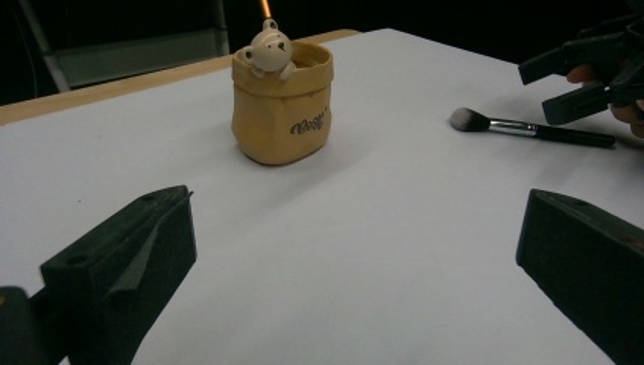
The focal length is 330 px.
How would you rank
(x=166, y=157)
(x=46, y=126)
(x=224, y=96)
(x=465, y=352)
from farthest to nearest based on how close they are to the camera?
(x=224, y=96), (x=46, y=126), (x=166, y=157), (x=465, y=352)

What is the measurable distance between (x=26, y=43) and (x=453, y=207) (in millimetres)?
1676

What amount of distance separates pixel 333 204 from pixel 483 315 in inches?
4.54

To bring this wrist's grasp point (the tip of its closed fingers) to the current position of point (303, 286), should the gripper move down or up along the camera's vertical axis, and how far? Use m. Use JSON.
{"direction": "down", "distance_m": 0.050}

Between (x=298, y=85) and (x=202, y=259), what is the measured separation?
132 mm

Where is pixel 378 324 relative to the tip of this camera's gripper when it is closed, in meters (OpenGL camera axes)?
(0.019, -0.065, -0.056)

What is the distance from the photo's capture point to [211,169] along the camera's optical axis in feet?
0.866

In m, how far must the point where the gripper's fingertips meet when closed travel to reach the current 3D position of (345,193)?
0.136

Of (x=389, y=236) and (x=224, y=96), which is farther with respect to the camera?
(x=224, y=96)

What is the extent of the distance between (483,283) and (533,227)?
0.419 feet

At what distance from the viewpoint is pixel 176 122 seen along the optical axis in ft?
1.049

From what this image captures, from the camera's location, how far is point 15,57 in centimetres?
131.0

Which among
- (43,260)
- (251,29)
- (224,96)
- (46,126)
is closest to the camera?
(43,260)

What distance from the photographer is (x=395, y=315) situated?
17.4 centimetres

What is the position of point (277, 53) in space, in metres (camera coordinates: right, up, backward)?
(-0.029, 0.082, -0.210)

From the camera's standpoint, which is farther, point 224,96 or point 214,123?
point 224,96

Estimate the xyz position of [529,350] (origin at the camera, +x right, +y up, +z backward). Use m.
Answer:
(0.103, -0.083, -0.163)

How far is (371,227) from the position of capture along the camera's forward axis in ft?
0.732

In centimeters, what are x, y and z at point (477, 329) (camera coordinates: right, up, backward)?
(8.0, -7.6, -17.0)

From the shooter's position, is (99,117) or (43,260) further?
(99,117)

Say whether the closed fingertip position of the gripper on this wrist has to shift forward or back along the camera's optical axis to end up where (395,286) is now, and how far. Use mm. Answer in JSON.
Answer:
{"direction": "forward", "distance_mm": 74}

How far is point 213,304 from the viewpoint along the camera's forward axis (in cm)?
17.3

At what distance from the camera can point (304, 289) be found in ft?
0.600

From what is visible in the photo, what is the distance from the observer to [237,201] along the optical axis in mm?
237

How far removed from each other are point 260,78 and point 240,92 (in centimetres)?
2.7

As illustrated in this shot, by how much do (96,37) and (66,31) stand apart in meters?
0.100

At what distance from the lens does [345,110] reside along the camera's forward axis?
357 mm
